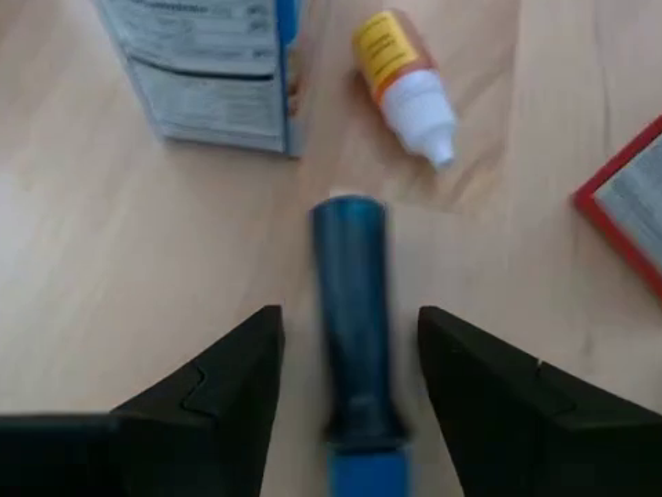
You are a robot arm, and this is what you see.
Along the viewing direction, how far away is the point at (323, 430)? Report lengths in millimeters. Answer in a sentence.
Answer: The point at (323, 430) is at a depth of 97mm.
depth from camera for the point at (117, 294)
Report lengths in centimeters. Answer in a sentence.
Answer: Relative to the camera, the point at (117, 294) sits at a depth of 11cm.
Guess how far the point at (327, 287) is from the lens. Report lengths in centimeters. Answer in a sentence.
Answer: The distance from the camera to the point at (327, 287) is 10cm.
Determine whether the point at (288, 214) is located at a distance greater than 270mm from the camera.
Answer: No.
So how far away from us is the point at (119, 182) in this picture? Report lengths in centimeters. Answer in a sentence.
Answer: Seen from the camera, the point at (119, 182) lies at a depth of 12cm.
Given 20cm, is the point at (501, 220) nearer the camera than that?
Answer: Yes.
